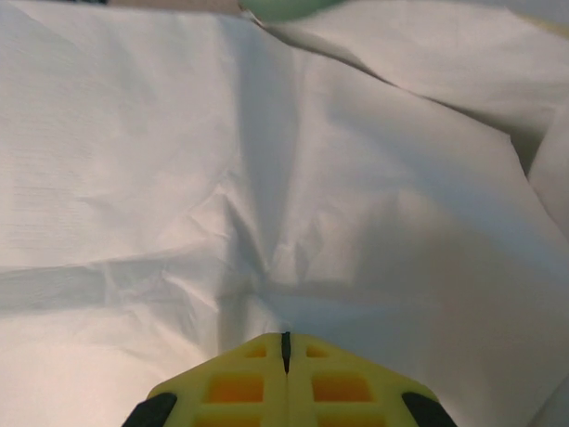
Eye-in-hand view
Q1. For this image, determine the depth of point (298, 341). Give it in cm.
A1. 8.5

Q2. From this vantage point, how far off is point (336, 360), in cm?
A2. 7.5

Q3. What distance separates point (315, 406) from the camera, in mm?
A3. 60

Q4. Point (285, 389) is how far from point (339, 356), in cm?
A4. 1.7

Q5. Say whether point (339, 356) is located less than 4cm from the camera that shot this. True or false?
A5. False.

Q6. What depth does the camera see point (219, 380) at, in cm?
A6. 7.0

